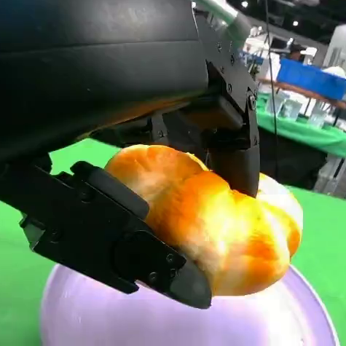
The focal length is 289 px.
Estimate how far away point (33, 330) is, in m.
0.167
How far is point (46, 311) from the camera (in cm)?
15.3
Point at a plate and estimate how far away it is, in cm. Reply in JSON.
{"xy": [101, 317], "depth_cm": 17.9}
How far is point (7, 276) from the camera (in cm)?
19.6
